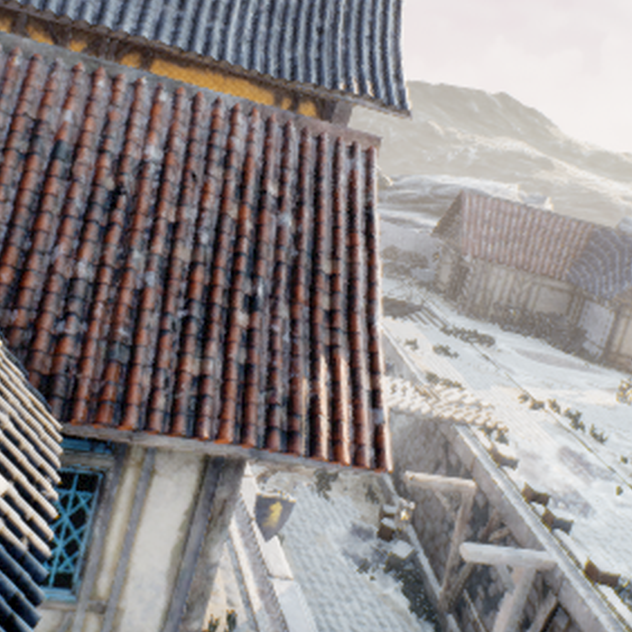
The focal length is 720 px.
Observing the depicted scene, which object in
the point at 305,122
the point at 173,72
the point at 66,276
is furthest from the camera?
the point at 173,72

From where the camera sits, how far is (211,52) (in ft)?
33.9

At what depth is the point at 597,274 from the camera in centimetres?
3531

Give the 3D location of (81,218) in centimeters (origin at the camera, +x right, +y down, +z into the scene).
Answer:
(-227, -96, 671)

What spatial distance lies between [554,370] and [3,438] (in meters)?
27.7

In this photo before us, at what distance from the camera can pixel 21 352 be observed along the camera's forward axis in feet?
19.7

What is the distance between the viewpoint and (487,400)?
22.9 metres

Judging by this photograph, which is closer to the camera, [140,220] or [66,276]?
[66,276]

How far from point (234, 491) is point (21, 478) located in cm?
291

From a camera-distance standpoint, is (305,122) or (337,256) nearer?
(337,256)

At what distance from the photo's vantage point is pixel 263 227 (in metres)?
7.42

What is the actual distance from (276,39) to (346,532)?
13103 mm

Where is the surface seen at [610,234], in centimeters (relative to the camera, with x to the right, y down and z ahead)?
(1510, -444, 3786)

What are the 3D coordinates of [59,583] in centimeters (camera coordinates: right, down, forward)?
(-239, 242, 681)

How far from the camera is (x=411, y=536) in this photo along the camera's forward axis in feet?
64.1

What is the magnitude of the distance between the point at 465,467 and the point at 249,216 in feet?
42.4

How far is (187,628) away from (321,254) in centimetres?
396

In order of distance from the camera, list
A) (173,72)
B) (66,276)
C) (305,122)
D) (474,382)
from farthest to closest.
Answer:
(474,382) → (173,72) → (305,122) → (66,276)

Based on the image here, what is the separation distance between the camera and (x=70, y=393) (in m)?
6.04

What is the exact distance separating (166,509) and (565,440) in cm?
1668

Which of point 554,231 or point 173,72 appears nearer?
point 173,72

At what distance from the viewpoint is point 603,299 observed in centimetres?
3458

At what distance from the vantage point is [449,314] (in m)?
35.5
